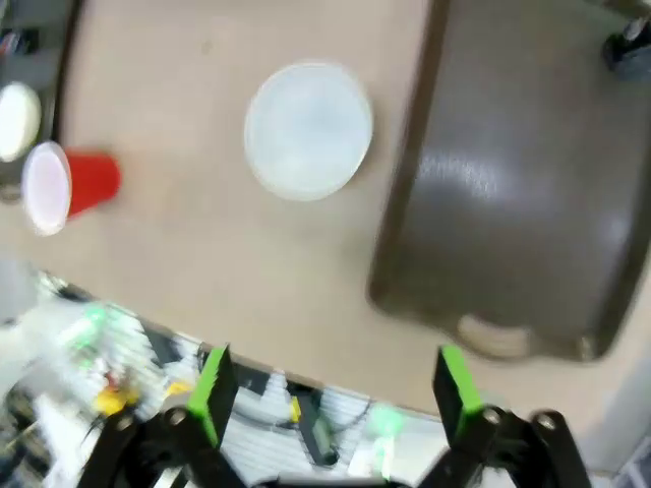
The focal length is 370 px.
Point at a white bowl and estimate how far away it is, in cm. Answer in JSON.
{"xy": [308, 126], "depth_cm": 35.1}
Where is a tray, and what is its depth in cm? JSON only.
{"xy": [514, 241], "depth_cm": 32.7}
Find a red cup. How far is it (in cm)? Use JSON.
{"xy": [66, 182], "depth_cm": 32.0}
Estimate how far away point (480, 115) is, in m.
0.305
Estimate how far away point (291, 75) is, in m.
0.302
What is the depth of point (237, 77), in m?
0.356
